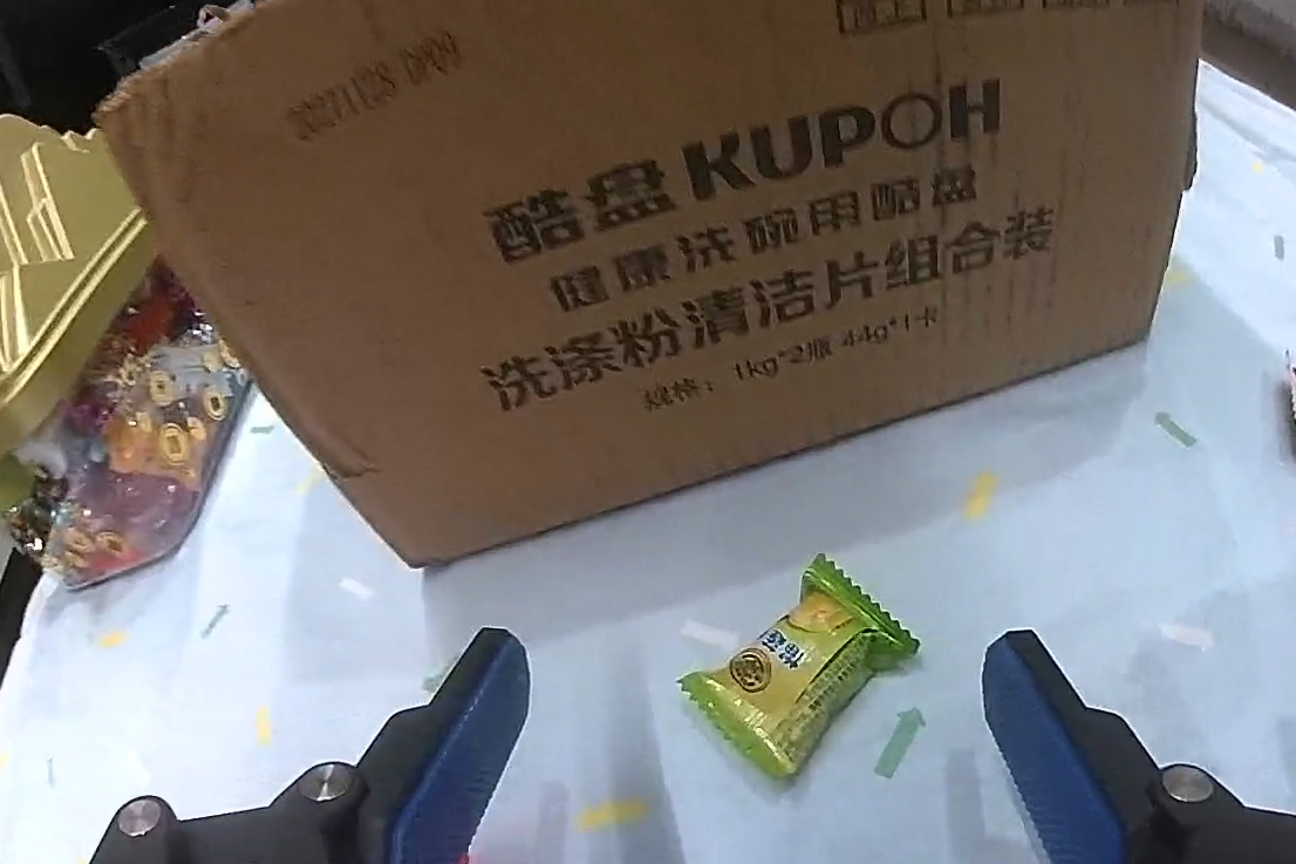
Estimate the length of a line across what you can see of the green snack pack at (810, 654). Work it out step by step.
Real size ≈ 4.3 cm
Endpoints: (725, 739), (870, 595)
Size in the image = sqrt((870 - 725)^2 + (739 - 595)^2) = 204 px
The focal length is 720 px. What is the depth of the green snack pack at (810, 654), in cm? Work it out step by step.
Depth = focal length * real size / size in the image = 720 * 4.3 / 204 = 15.2 cm
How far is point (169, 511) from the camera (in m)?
0.22
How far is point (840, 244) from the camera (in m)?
0.14
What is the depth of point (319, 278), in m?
0.12
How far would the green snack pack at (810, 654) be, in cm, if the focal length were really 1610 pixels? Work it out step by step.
Depth = focal length * real size / size in the image = 1610 * 4.3 / 204 = 33.9 cm
